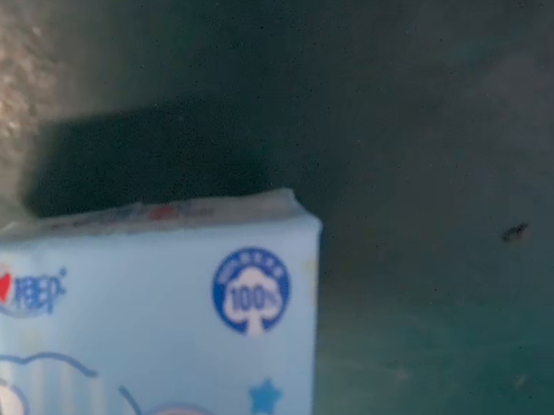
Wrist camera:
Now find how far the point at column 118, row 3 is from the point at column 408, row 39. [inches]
1.9 inches
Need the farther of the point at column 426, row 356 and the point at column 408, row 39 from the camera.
the point at column 426, row 356
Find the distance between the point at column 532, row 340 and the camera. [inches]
5.4 inches
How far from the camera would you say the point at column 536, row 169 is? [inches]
4.2 inches
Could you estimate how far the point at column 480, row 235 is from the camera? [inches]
4.5 inches
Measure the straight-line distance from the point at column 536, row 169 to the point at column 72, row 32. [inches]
3.5 inches
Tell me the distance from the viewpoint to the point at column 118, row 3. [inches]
2.8 inches
